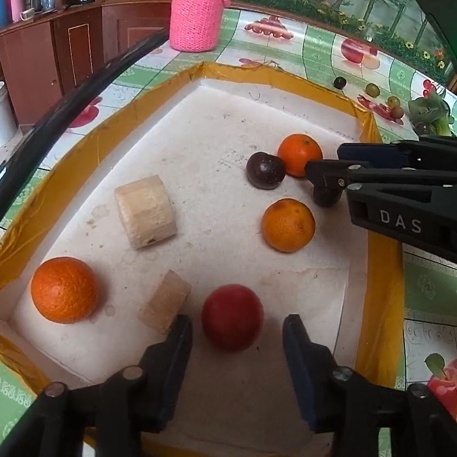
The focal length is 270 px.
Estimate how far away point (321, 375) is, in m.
0.076
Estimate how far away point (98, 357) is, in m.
0.114
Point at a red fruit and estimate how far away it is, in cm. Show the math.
Pixel: (233, 323)
Edges: (232, 284), (232, 352)
Apparent span = 352 - 284 = 68 px
Actual span ≈ 3.1 cm
Distance = focal length × actual span / apparent span = 270 × 3.1 / 68 = 12.3 cm
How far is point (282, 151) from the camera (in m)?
0.190
